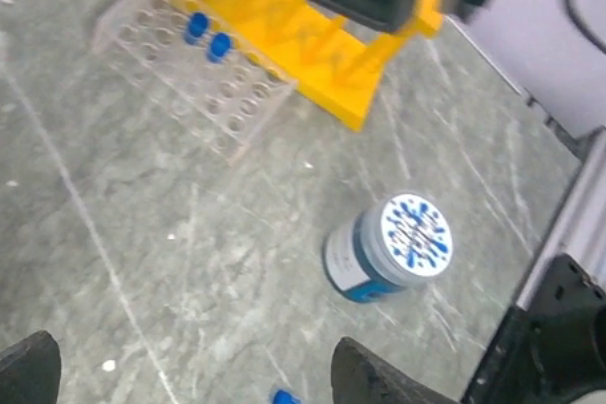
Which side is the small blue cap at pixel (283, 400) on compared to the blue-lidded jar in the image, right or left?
Left
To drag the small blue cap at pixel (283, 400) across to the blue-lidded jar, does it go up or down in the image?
Up
